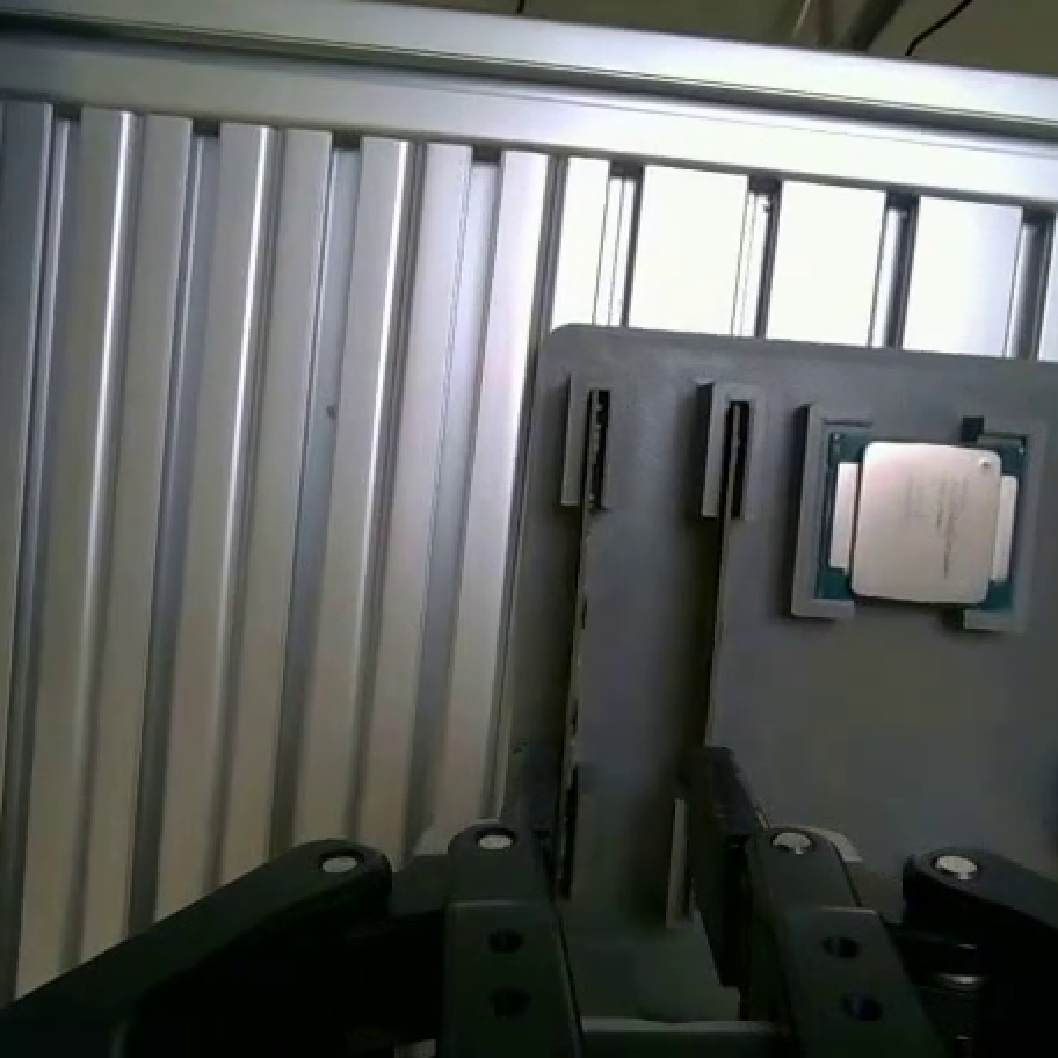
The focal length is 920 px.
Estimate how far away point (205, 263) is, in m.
0.26
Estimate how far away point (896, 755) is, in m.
0.26
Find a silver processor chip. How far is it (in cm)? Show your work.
Position in the image: (924, 541)
Opposite edges: (919, 602), (932, 445)
Span in the image = √((932 - 919)² + (602 - 445)²) = 158 px
True span ≈ 4.2 cm
Distance from the camera = focal length · true span / span in the image = 920 · 4.2 / 158 = 24.5 cm
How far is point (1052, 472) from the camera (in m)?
0.26
